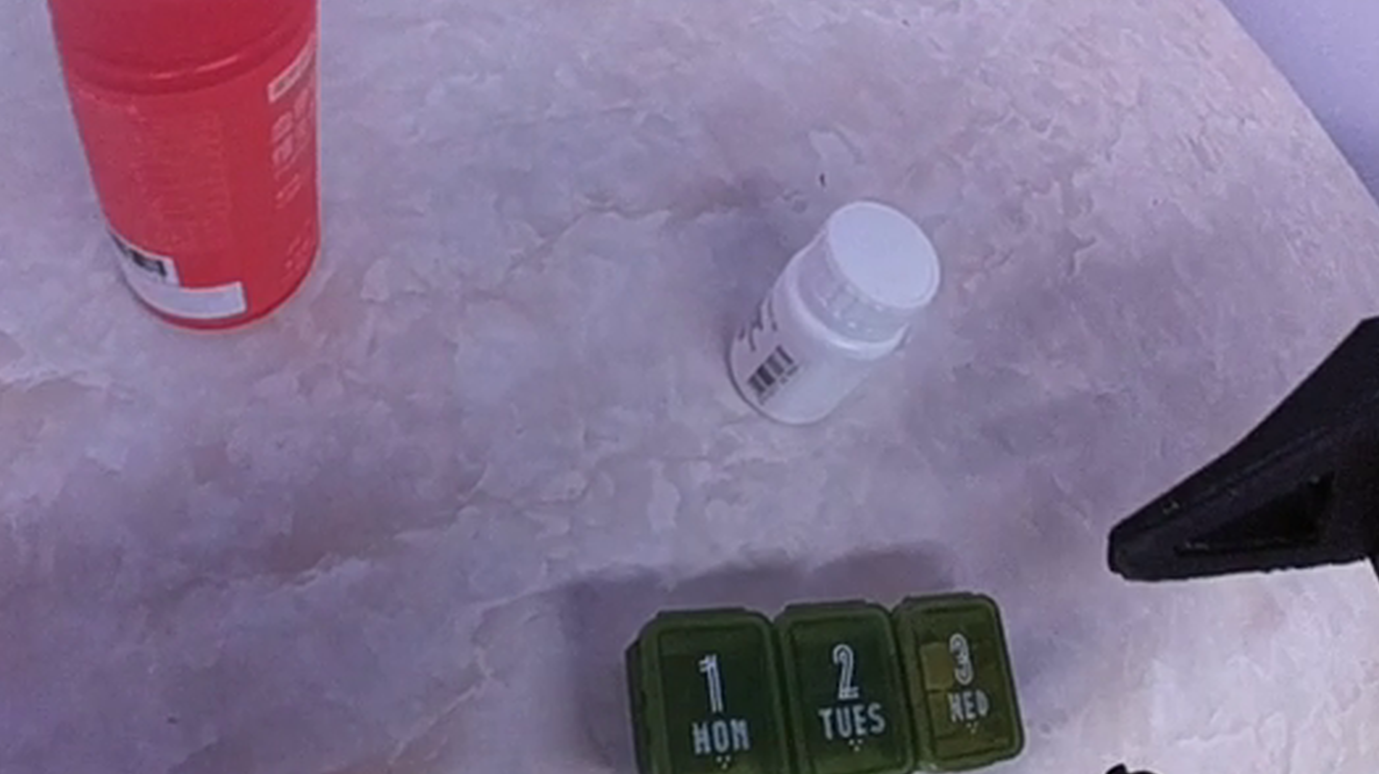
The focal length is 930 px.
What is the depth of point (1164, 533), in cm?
17.5
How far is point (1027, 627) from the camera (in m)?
0.239
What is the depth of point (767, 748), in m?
0.176
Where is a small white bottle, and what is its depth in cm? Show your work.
Position in the image: (843, 301)
Endpoints: (785, 271), (883, 358)
Apparent size = √((883 − 785)² + (358 − 271)²) = 131 px
Real size ≈ 3.1 cm
Distance = focal length × real size / apparent size = 930 × 3.1 / 131 = 22.0 cm
